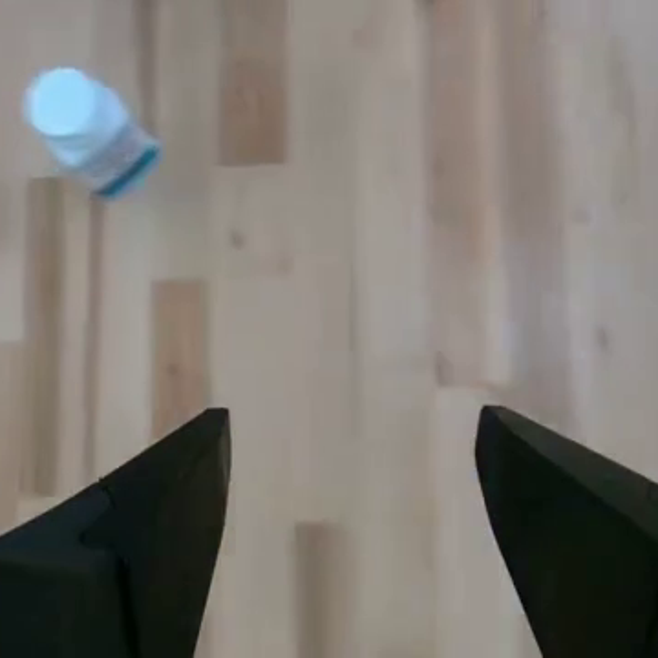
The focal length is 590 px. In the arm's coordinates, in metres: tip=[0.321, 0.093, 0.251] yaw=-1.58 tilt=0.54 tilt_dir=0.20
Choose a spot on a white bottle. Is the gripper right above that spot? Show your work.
White bottle: at (105, 148)
Going straight down, the gripper lands at: (372, 435)
Gap right in the image: about -0.146 m
Gap up in the image: about 0.161 m
Image right, in the arm's axes = (cos(yaw), sin(yaw)) = (cos(-1.58), sin(-1.58)) = (-0.009, -1.000)
Image up, in the arm's axes = (-sin(yaw), cos(yaw)) = (1.000, -0.009)
Move = gap right * image right + gap up * image up = -0.146 * (-0.009, -1.000) + 0.161 * (1.000, -0.009) = (0.162, 0.145) m
Goal = tip + move = (0.321, 0.093) + (0.162, 0.145) = (0.483, 0.238) m
Length of the move = sqrt(0.162^2 + 0.145^2) = 0.217 m
Lined up (within 0.02 m)? 0.217 >= 0.02, so no
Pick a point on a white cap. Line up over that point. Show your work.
White cap: at (77, 112)
Going straight down, the gripper lands at: (372, 435)
Gap right in the image: about -0.150 m
Gap up in the image: about 0.168 m
Image right, in the arm's axes = (cos(yaw), sin(yaw)) = (cos(-1.58), sin(-1.58)) = (-0.009, -1.000)
Image up, in the arm's axes = (-sin(yaw), cos(yaw)) = (1.000, -0.009)
Move = gap right * image right + gap up * image up = -0.150 * (-0.009, -1.000) + 0.168 * (1.000, -0.009) = (0.169, 0.148) m
Goal = tip + move = (0.321, 0.093) + (0.169, 0.148) = (0.490, 0.241) m
Length of the move = sqrt(0.169^2 + 0.148^2) = 0.225 m
Already lined up (within 0.02 m)? 0.225 >= 0.02, so no
